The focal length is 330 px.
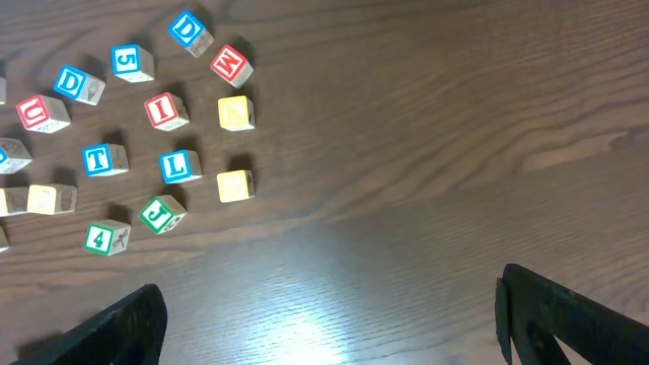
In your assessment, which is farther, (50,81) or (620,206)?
(50,81)

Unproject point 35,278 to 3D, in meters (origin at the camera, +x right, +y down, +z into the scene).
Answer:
(-0.340, 0.116, 0.389)

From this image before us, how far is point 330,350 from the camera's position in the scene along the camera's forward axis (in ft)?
1.228

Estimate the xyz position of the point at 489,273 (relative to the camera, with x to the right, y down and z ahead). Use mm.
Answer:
(187, 103, 365)

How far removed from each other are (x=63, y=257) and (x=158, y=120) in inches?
8.19

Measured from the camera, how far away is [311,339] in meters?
0.375

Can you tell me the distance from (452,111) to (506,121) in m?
0.060

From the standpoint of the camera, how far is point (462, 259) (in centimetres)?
36.6

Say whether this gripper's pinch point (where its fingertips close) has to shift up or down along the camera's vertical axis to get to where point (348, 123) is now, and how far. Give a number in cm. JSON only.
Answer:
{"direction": "up", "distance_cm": 10.0}

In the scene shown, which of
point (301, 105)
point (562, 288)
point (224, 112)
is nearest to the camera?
point (562, 288)

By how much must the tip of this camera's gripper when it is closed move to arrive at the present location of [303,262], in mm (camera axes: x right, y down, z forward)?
(-20, 57, 279)

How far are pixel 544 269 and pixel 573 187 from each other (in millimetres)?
96

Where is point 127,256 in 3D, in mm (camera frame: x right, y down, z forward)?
(-228, 88, 383)

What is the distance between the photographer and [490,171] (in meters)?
0.364

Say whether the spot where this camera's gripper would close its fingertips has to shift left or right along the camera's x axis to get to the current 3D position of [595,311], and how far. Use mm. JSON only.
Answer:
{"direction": "right", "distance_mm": 53}

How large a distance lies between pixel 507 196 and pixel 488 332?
15.4 cm

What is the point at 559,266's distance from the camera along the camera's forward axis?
362 millimetres

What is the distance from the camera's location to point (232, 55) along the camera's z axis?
344 millimetres

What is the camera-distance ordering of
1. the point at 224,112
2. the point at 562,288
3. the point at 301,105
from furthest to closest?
the point at 301,105 → the point at 224,112 → the point at 562,288

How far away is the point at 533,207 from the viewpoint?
0.362 metres

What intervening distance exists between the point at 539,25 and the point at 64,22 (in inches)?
21.39

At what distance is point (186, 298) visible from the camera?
1.250 ft

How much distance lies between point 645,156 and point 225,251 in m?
0.476

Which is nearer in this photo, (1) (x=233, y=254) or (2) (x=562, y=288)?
(2) (x=562, y=288)

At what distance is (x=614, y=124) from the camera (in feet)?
1.171

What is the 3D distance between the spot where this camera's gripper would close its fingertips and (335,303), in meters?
0.298
